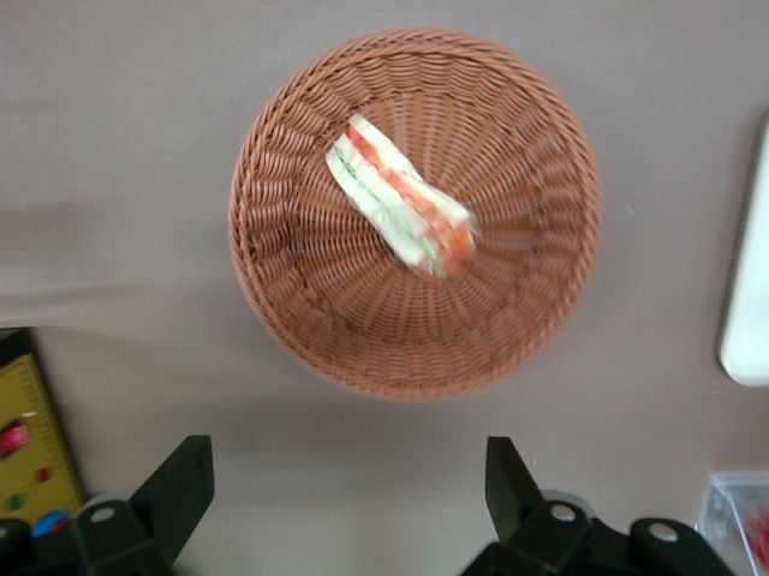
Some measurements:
The basket located at [302, 312] is approximately 0.287 metres in width.
Depth-wise, of the basket located at [302, 312] and the sandwich located at [401, 210], the nearer is the sandwich.
The span of the sandwich located at [401, 210] from edge to edge is 0.051 metres.
